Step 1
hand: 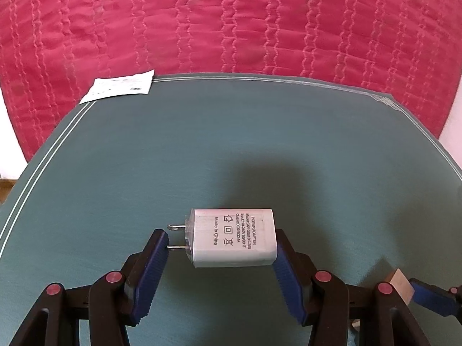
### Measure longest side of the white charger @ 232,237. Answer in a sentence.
The physical length of the white charger @ 232,237 comes to roughly 4.7cm.

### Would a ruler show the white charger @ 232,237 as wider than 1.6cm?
Yes

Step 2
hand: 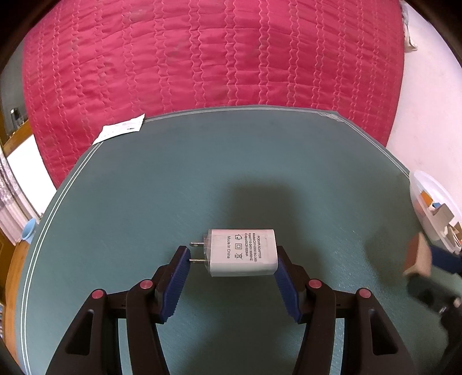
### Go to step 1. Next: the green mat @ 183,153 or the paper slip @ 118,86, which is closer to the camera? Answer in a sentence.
Comparing the green mat @ 183,153 and the paper slip @ 118,86, the smaller distance from the camera belongs to the green mat.

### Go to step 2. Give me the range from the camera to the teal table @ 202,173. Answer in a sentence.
Looking through the camera, the teal table @ 202,173 is about 24.0cm away.

